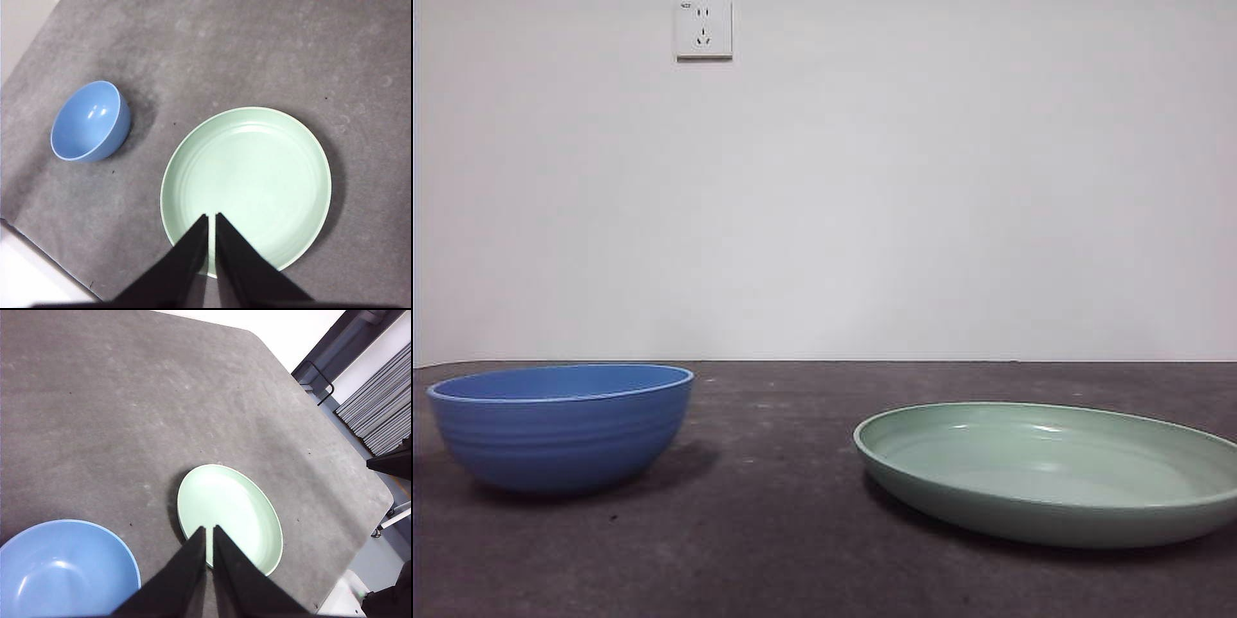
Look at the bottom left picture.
> How much space is there between your fingertips and the plate at x=230, y=514 (millimetres)?
379
> What's the left-right, up-down, front-back correction to get the jaws on the bowl at x=65, y=570 (millimetres)? Use signs: + is left and down and forward.
(160, 151, 155)
